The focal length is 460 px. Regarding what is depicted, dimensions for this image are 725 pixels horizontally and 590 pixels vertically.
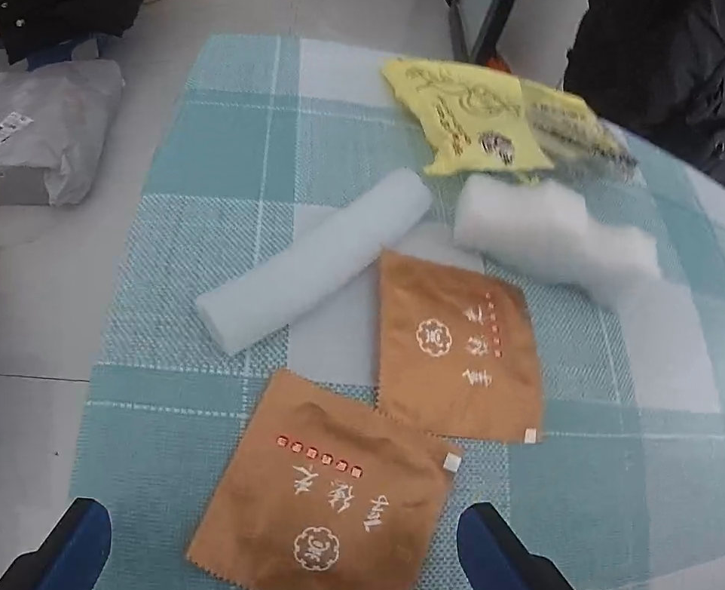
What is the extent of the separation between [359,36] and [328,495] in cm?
125.4

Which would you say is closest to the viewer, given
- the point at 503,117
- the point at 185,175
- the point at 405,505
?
the point at 405,505

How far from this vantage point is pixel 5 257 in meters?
0.576

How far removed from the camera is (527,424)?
15.1cm

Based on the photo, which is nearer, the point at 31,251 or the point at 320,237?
the point at 320,237

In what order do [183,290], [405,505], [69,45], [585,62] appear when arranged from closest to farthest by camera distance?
[405,505], [183,290], [585,62], [69,45]

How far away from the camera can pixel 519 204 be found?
0.162 m

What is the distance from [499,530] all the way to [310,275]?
0.094 m

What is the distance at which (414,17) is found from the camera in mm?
1282

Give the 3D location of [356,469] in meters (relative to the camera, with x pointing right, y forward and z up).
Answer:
(-0.001, 0.126, -0.049)

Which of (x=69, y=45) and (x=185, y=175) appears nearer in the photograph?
(x=185, y=175)

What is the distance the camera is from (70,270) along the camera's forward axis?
1.934ft

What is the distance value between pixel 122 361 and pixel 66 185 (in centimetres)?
61.2

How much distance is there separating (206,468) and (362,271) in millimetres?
84

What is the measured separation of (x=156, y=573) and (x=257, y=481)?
3.9 cm

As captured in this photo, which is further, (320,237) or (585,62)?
(585,62)

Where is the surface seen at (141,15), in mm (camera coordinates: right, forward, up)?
(-561, 1039, 829)

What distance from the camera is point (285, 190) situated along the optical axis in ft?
0.582

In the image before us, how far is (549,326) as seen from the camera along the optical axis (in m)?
0.177

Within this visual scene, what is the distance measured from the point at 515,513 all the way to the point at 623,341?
0.321 ft

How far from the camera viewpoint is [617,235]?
16.7 centimetres

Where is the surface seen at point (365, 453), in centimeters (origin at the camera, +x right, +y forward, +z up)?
(0.2, 12.9, -4.5)

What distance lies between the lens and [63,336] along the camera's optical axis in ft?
1.756
